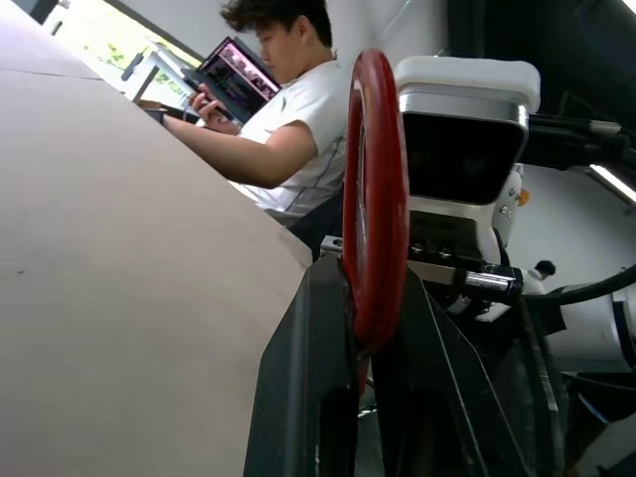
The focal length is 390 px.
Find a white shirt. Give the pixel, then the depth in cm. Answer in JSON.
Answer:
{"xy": [324, 103], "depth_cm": 89.2}

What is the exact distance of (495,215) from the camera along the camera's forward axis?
6.70 inches

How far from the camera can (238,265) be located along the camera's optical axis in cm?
38.2

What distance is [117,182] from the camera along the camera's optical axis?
34.4cm

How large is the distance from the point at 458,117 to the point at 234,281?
0.865ft

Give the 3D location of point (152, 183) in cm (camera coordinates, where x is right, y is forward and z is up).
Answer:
(-16.7, 39.3, 5.6)

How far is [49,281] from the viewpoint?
207 millimetres

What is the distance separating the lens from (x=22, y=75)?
379 mm

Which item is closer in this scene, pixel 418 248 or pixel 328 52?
pixel 418 248

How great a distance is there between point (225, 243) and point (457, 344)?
0.355 metres

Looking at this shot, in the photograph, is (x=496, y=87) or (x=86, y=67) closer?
(x=496, y=87)

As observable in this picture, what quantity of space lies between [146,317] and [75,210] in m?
0.098

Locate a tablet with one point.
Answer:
(238, 79)

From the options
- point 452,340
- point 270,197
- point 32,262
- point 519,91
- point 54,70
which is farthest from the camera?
point 270,197

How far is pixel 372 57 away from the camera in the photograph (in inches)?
2.61

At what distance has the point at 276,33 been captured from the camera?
3.126 feet

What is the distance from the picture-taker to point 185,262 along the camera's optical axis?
318 mm

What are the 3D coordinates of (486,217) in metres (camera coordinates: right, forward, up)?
(0.066, 0.155, 0.009)

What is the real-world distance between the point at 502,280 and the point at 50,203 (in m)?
0.272
